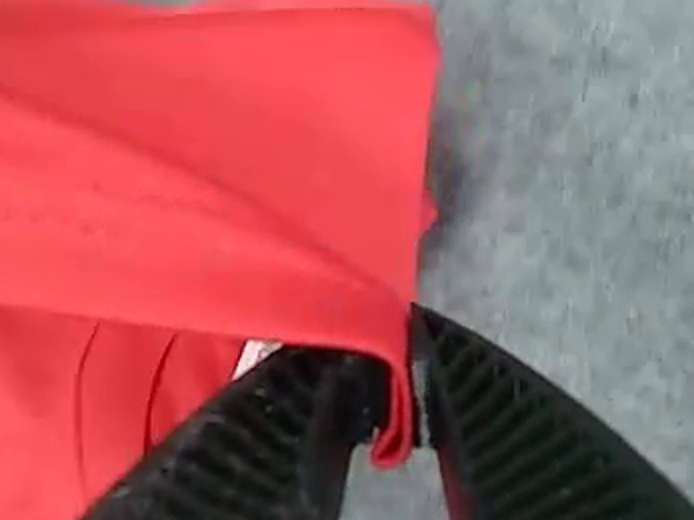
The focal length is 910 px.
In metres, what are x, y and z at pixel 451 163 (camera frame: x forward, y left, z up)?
(0.235, -0.027, 0.025)

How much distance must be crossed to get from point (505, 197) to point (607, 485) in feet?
0.486

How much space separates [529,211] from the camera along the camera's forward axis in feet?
0.779

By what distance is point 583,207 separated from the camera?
0.239 metres

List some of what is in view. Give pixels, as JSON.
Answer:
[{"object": "red shirt", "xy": [123, 209]}]

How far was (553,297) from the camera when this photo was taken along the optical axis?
0.240 metres

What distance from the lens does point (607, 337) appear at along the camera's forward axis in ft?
0.793

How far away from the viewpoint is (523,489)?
0.097 m

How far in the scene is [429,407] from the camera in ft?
0.403

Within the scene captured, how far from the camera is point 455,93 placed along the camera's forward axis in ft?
0.766

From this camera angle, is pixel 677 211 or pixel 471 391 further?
pixel 677 211

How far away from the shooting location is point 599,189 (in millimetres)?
239

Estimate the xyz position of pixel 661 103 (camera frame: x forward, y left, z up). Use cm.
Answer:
(23.9, -8.6, 4.3)

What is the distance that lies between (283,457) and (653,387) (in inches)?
6.59

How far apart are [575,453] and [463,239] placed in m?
0.139

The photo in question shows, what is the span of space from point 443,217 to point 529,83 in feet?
0.140

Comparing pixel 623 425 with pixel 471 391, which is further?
pixel 623 425
